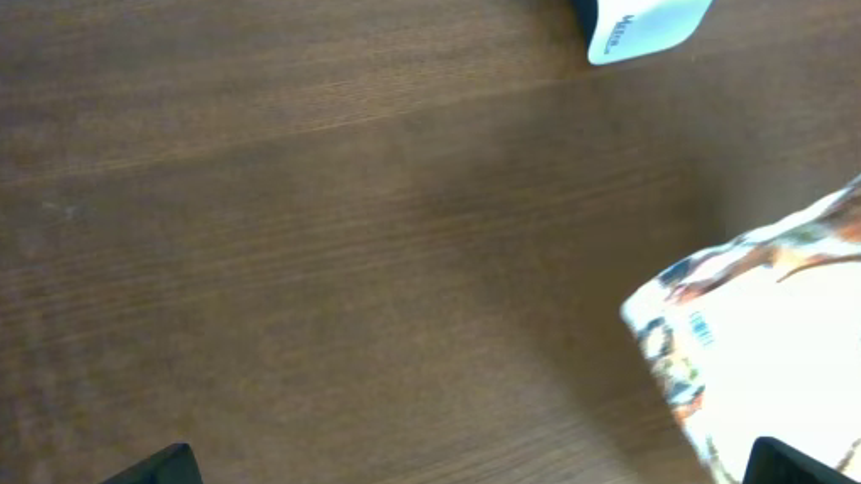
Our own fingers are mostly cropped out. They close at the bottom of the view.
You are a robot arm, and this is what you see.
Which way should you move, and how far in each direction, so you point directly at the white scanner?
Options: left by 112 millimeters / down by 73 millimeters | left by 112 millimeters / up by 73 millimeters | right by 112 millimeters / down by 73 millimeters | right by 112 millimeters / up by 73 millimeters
right by 112 millimeters / up by 73 millimeters

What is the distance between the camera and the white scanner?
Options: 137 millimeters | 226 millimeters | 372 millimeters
372 millimeters

